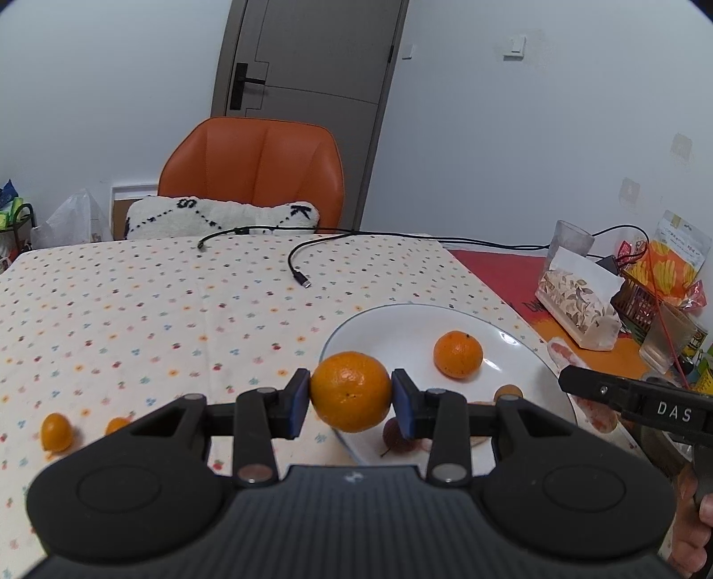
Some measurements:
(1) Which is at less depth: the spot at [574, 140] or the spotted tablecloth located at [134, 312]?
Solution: spotted tablecloth located at [134, 312]
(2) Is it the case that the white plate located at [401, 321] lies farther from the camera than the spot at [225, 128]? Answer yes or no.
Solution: No.
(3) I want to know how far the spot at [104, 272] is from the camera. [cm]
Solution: 31.6
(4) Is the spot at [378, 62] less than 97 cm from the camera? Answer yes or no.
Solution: No.
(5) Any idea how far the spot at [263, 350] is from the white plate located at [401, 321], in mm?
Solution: 124
